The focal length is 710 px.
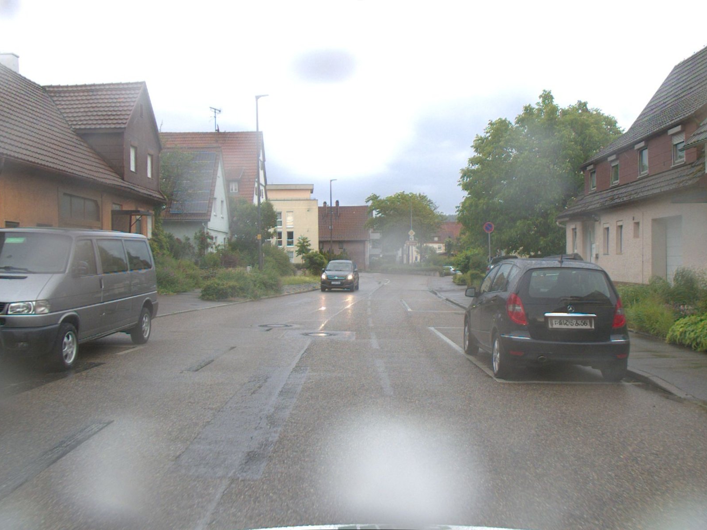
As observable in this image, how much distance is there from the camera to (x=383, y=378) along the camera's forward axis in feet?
31.1

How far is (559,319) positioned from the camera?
30.5 ft

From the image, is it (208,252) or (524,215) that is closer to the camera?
(524,215)

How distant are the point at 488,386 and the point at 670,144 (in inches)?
610

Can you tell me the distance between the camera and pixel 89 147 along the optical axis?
94.5 ft

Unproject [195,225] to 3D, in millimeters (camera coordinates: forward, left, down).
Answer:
(44730, 9861, -2328)

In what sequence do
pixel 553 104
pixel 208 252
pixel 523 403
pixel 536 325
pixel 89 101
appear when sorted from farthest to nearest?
1. pixel 208 252
2. pixel 553 104
3. pixel 89 101
4. pixel 536 325
5. pixel 523 403

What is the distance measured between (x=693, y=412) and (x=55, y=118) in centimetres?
2685

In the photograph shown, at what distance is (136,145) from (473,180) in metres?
17.0

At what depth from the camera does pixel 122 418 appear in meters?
6.95

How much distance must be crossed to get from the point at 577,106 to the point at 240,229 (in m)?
25.3

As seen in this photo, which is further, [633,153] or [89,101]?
[89,101]

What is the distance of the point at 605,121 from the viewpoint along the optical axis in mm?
34917

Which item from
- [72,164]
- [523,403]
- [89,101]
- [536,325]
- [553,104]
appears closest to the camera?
[523,403]

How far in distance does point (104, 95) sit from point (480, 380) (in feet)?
86.5

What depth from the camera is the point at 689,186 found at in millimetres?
18219

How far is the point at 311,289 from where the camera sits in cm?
3783

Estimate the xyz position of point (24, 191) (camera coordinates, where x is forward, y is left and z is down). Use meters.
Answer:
(20.66, 9.52, -2.02)

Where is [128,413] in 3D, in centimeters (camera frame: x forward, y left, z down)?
(709, 223, 140)

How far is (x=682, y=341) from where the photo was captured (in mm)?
12638

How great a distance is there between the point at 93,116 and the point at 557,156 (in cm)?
2152

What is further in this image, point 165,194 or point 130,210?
point 165,194

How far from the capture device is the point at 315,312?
21.3 meters
